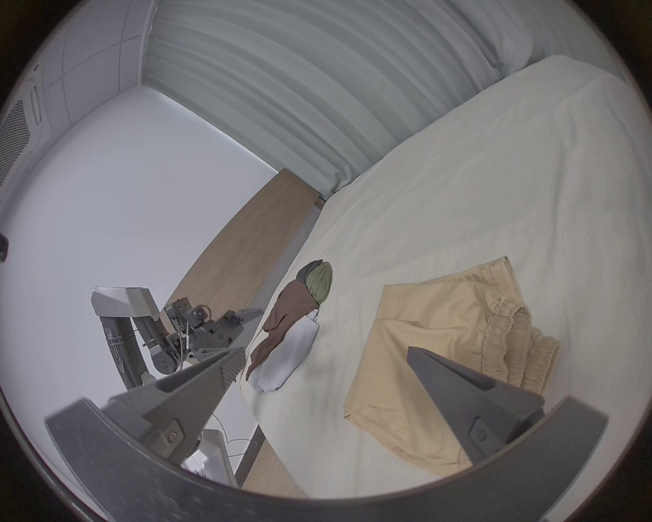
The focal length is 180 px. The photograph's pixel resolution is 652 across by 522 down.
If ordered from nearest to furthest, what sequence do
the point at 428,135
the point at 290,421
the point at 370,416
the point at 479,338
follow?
the point at 479,338
the point at 370,416
the point at 290,421
the point at 428,135

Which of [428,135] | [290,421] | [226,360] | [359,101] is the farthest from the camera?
[359,101]

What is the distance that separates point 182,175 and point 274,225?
0.78 meters

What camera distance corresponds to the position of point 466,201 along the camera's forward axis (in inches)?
11.78

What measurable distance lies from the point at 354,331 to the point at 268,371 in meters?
0.30

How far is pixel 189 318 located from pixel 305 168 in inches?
52.62

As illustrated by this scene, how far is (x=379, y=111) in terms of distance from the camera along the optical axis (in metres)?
0.82

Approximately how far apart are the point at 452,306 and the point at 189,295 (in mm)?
1081

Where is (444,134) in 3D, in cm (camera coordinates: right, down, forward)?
(49.9, -53.4, 55.0)

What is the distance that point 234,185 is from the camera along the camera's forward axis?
1163mm

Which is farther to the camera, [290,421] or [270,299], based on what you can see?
[270,299]

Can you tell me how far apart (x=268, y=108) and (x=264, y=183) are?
22.68 inches

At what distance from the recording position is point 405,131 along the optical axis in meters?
0.86

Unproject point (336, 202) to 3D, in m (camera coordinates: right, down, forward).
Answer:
(0.080, -0.413, 1.188)

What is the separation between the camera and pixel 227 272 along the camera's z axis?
939mm

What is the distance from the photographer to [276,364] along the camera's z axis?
1.503ft

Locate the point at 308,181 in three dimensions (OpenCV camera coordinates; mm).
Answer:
(-136, -653, 1367)

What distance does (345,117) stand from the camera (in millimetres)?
904

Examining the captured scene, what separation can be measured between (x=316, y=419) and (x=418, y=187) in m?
0.65

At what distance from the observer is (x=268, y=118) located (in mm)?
1035

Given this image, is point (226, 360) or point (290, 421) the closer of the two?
point (226, 360)

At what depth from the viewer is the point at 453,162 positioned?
0.40 metres
